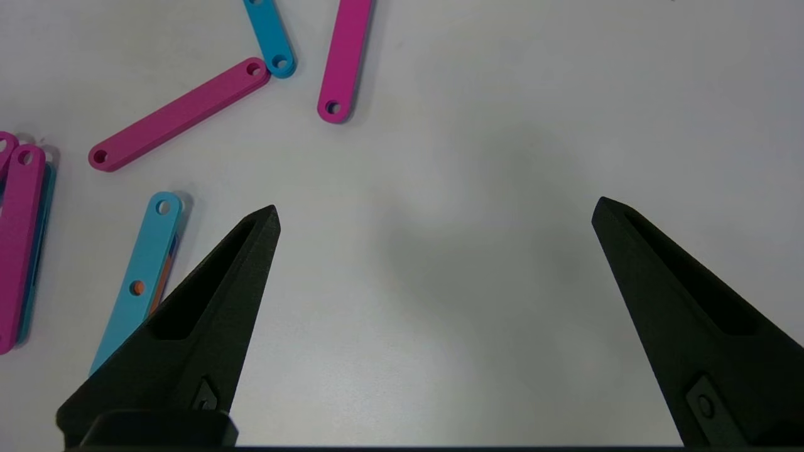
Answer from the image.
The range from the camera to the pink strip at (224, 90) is 26.1 centimeters.
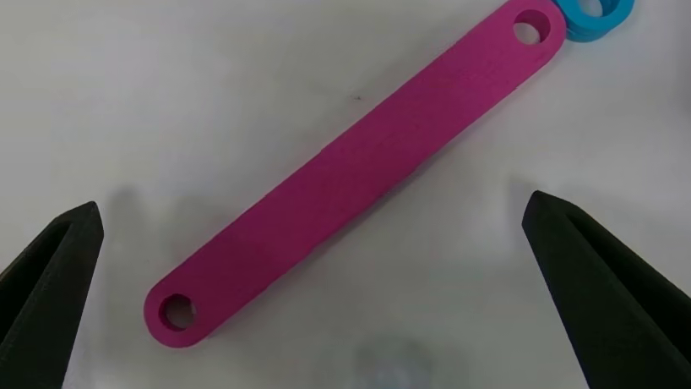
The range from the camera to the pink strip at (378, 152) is 13.5 centimeters.
